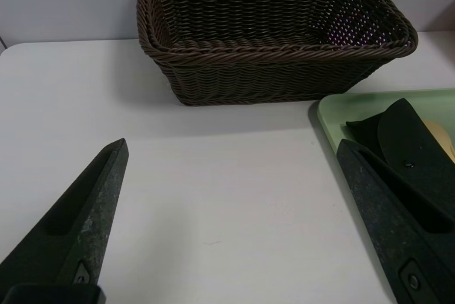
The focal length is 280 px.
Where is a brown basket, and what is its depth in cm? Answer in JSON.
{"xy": [241, 51], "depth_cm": 26.7}
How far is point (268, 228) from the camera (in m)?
0.269
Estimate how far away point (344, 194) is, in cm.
29.4
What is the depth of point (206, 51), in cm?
26.3
